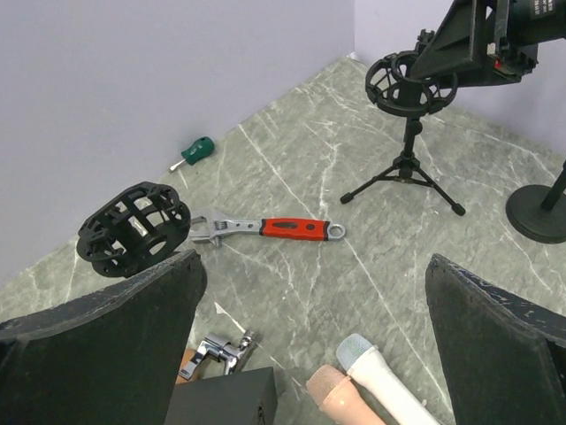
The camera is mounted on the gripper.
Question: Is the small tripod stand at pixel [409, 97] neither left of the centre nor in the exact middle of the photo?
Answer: yes

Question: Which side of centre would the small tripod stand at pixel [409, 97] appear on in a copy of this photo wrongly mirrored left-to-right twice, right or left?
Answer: right

